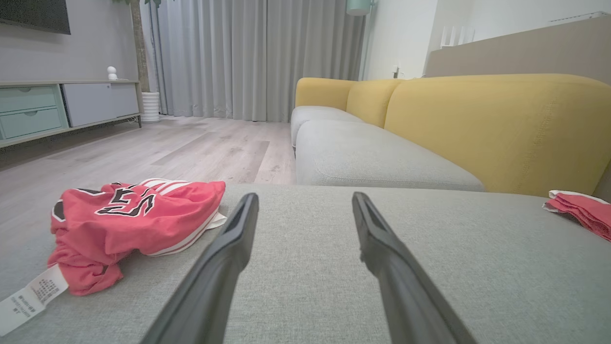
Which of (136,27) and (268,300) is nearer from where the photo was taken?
(268,300)

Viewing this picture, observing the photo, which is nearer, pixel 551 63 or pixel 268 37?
pixel 551 63

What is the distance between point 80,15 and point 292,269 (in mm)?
3197

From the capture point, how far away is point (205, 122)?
325.3cm

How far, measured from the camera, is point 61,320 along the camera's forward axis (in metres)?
0.184

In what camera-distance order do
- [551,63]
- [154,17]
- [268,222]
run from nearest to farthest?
[268,222]
[551,63]
[154,17]

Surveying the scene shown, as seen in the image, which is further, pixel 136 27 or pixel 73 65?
pixel 136 27

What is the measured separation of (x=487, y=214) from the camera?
41.0 cm

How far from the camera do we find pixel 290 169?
1703mm

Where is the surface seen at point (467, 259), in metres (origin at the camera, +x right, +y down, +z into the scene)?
(0.200, 0.109, 0.286)

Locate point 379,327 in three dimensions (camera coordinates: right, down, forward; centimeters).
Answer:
(6.6, 13.7, 20.2)

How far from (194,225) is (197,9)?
3955 mm

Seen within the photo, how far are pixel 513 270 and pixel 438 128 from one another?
930mm

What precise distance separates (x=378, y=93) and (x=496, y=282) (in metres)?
1.797

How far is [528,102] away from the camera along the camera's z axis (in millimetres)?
675

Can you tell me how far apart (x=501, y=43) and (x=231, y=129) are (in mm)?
2588

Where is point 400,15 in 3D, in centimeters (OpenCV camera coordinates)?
(90.3, -148.7, 228.0)

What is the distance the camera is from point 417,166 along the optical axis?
75.4 cm

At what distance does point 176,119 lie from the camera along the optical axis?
3.292m

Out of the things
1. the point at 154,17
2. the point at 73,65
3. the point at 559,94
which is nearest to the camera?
the point at 559,94

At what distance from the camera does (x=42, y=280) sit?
0.195 meters

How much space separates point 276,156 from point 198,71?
93.66 inches

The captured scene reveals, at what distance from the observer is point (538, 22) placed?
1.196 meters
